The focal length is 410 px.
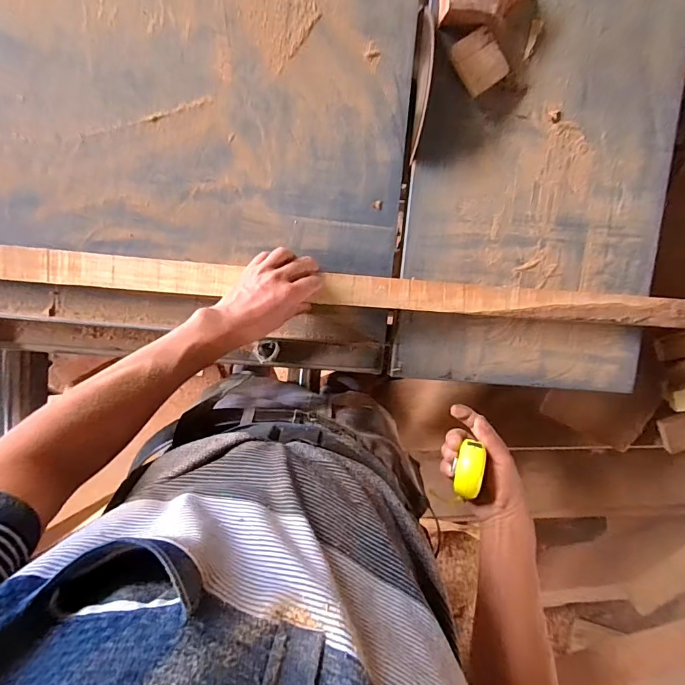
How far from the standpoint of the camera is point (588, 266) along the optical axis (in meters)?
0.639

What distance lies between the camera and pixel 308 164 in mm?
571

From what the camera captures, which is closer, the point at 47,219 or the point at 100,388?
the point at 100,388

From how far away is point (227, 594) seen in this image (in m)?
0.226

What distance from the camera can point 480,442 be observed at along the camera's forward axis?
1.684 ft

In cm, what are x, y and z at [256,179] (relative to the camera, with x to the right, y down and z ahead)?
(-11.6, -22.2, 56.3)

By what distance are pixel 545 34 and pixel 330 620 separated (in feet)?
2.508

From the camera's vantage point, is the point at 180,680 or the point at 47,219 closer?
the point at 180,680

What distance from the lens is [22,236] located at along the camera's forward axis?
521mm

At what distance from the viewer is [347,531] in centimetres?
30.6

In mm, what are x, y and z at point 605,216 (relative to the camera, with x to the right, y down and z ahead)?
(399, -191, 627)

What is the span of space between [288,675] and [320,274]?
0.435 m

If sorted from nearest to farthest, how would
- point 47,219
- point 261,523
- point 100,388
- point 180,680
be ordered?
point 180,680 → point 261,523 → point 100,388 → point 47,219

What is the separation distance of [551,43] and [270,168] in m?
0.446

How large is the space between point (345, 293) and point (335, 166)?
179 mm

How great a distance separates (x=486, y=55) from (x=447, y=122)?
9.9 cm

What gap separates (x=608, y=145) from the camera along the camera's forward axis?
0.617m

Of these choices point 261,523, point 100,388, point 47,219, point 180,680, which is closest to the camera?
point 180,680

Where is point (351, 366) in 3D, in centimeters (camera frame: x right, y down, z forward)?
(1.4, 3.5, 60.2)

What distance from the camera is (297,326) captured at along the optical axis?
58.9 cm

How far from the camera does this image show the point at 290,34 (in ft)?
1.806

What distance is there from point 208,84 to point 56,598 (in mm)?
574
